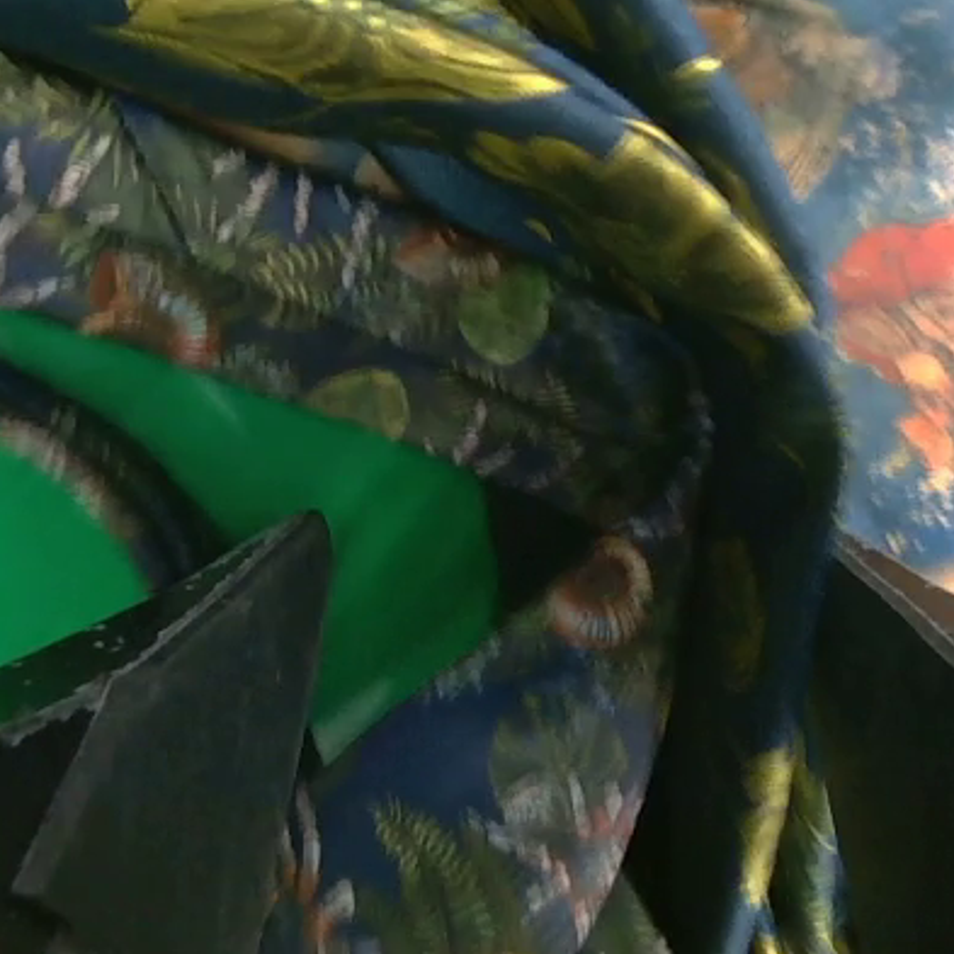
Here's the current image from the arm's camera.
The lateral shift required before the jaws line up with the fabric @ (520, 144) is 3mm to the left.
